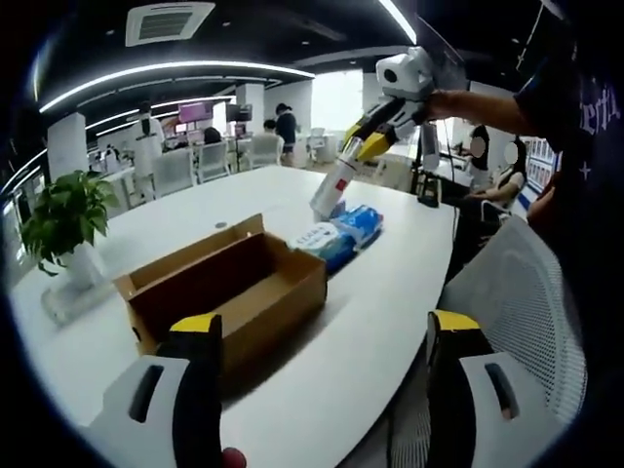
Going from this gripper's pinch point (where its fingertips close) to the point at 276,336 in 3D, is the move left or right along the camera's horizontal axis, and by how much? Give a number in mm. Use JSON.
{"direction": "left", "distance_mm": 58}

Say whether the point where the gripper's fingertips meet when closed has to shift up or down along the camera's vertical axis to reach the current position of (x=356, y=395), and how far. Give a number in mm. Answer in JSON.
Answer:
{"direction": "down", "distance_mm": 165}

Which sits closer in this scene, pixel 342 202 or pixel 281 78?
pixel 342 202

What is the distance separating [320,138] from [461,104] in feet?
16.423

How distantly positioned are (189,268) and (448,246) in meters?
0.605

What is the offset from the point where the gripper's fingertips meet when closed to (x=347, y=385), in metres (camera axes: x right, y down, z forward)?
(0.038, 0.157, 0.083)

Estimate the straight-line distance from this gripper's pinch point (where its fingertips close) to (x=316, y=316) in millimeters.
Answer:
216

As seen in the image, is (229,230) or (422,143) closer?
(229,230)

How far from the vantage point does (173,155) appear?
162.1 cm

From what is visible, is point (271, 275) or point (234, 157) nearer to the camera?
point (271, 275)

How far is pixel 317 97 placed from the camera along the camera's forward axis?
5320 millimetres

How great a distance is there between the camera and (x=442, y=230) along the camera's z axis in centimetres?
57.7

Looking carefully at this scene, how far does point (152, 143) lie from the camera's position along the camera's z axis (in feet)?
5.603

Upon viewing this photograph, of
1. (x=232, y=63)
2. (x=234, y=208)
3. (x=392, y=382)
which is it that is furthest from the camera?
(x=232, y=63)

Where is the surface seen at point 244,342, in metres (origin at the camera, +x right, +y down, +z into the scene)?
(-0.089, 0.137, 0.201)

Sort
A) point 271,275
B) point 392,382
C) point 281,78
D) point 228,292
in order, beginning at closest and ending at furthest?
1. point 392,382
2. point 228,292
3. point 271,275
4. point 281,78

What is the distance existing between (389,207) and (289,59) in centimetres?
547.0

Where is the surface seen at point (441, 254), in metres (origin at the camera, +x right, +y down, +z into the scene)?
(0.309, 0.075, 0.463)

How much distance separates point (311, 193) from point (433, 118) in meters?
0.605

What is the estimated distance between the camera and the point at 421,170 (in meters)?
0.880

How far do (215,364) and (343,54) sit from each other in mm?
5397

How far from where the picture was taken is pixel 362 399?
188mm

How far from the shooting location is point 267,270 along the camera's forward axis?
40.4 cm

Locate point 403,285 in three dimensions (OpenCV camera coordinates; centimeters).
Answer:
(16.5, 11.9, 37.9)

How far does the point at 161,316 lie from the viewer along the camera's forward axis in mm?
232

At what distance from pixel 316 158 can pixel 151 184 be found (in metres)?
4.014

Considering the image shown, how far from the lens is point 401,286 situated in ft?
1.238
